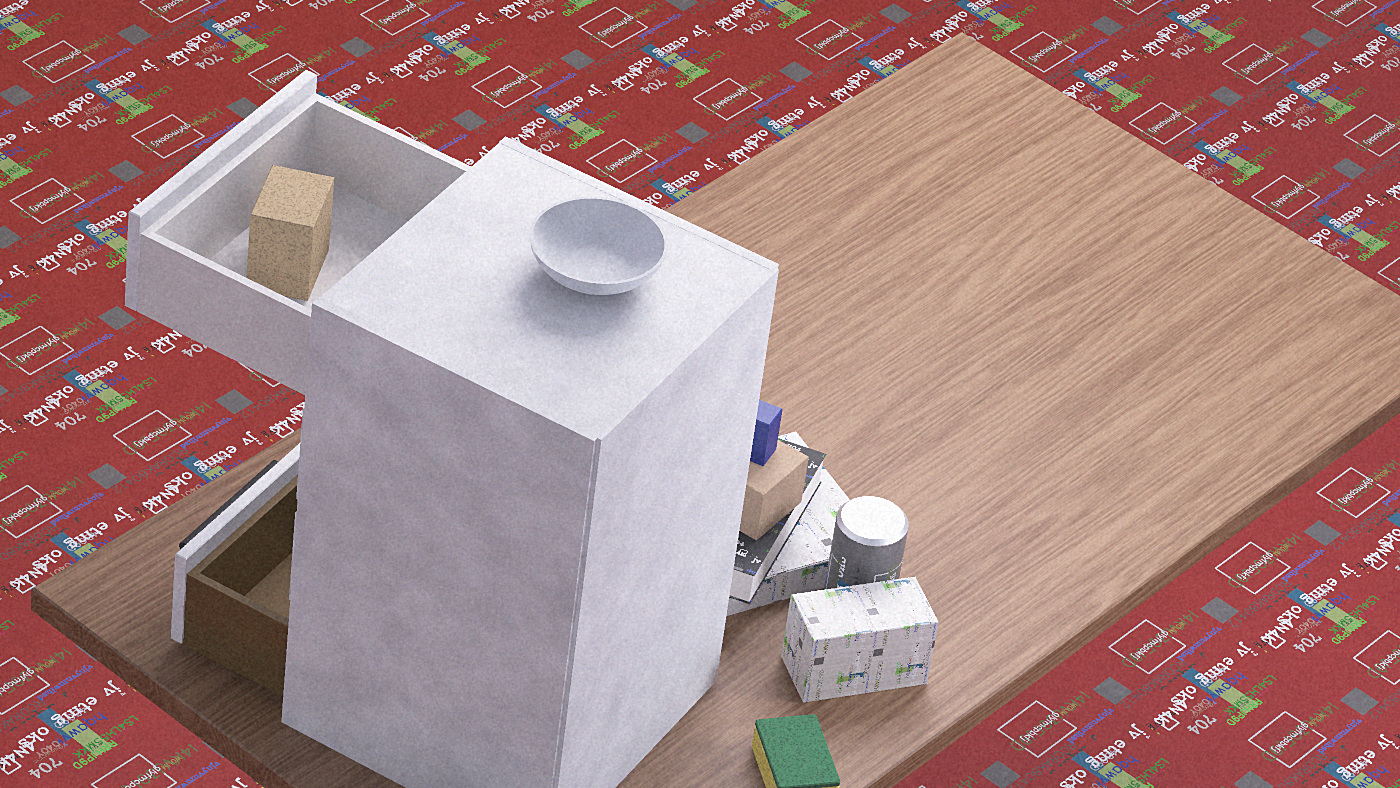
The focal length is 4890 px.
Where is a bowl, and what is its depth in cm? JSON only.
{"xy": [598, 244], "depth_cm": 409.4}
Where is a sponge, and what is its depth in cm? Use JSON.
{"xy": [793, 753], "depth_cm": 429.9}
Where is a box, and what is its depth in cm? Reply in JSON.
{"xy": [290, 231], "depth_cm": 413.7}
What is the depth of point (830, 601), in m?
4.390
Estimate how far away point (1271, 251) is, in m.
4.981
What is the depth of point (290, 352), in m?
4.074
